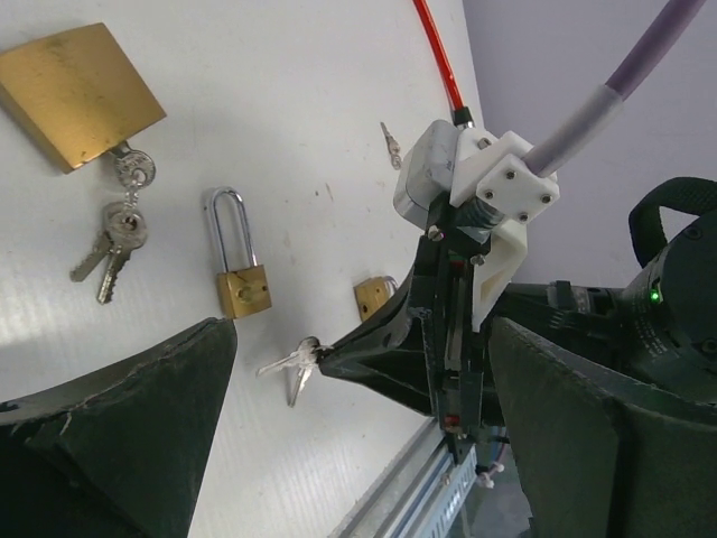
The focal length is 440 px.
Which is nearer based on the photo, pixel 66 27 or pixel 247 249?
pixel 66 27

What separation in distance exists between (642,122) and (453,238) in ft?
2.220

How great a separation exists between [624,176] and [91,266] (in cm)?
74.3

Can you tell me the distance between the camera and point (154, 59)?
22.5 cm

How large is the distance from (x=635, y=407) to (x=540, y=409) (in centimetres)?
3.2

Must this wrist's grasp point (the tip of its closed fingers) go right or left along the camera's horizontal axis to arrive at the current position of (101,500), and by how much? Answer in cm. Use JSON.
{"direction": "left", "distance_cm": 4.5}

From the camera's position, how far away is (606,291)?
203mm

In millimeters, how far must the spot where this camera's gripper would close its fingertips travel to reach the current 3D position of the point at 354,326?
202

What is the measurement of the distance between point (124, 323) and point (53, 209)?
56 millimetres

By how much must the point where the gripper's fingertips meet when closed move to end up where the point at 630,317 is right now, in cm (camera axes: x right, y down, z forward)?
(9.9, -0.2, 1.0)

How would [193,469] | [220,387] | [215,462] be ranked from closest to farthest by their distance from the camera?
[193,469] < [220,387] < [215,462]

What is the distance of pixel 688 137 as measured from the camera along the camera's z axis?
24.98 inches

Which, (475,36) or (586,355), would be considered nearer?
(586,355)

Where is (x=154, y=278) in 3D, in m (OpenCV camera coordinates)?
(-0.099, 0.002, 0.212)

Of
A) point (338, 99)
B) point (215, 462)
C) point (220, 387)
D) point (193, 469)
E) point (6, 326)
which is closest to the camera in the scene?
point (193, 469)

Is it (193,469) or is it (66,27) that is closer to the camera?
(193,469)

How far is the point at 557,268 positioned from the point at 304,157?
1.942 ft

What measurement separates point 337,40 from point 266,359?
27.8cm

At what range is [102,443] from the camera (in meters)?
0.076

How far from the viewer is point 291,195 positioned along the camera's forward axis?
0.999ft

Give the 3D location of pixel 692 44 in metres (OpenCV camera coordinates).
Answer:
(0.469, -0.322, 0.611)

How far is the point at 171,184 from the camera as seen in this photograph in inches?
8.88

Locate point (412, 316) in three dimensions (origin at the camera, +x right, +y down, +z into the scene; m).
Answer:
(0.024, 0.019, 0.193)

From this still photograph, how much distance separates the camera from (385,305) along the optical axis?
0.251 m

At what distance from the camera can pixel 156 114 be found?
20.5cm

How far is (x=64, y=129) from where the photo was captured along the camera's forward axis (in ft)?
0.563

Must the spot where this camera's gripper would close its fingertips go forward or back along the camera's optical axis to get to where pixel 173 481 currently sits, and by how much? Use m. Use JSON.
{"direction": "back", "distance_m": 0.045}
